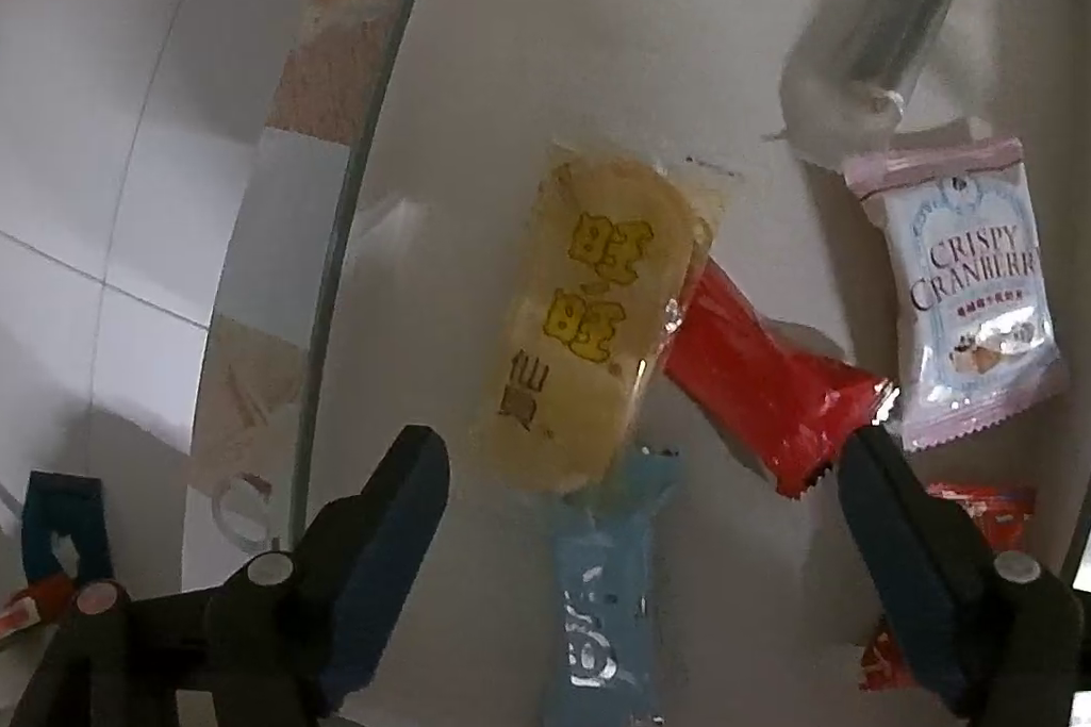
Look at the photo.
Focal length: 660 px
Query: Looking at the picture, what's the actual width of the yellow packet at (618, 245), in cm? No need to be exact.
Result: The yellow packet at (618, 245): about 4 cm.
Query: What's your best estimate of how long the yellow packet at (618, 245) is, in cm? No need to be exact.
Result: About 8 cm.
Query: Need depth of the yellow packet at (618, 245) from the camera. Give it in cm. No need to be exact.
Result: 14 cm.
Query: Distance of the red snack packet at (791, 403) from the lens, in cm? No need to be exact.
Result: The camera is 16 cm from the red snack packet at (791, 403).
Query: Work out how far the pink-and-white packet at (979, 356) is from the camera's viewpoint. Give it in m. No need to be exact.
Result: 0.16 m or so.
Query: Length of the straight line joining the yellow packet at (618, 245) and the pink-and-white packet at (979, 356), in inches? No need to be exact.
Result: Estimated: 4 in.
